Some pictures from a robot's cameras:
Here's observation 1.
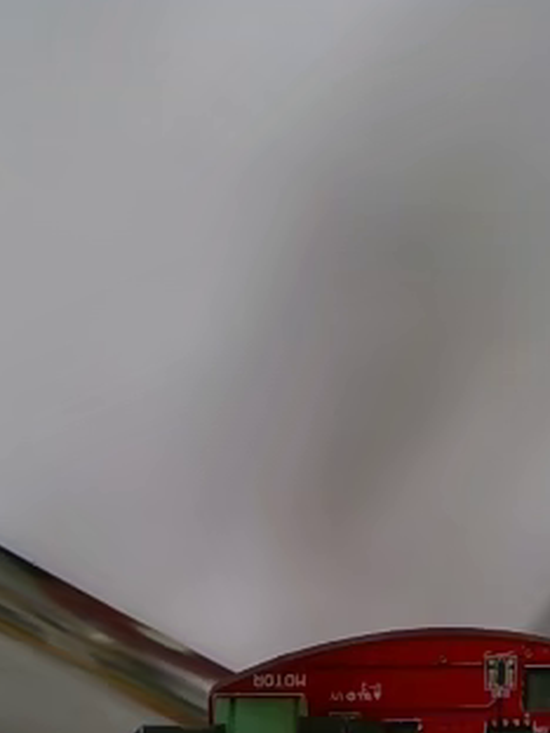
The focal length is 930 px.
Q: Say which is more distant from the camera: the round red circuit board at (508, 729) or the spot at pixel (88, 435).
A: The spot at pixel (88, 435)
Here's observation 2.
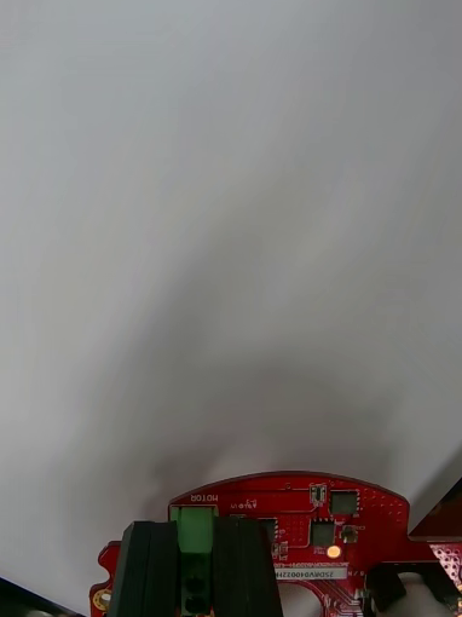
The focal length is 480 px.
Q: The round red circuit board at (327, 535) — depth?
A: 11.2 centimeters
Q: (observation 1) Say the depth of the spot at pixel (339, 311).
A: 15.5 centimeters
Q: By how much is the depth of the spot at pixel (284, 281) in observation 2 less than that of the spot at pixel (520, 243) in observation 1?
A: 3.9 centimeters
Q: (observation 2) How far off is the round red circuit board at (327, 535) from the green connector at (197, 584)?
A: 3.4 centimeters
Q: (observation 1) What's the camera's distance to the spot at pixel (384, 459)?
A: 16.6 centimeters
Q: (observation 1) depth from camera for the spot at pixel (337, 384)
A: 16.0 centimeters
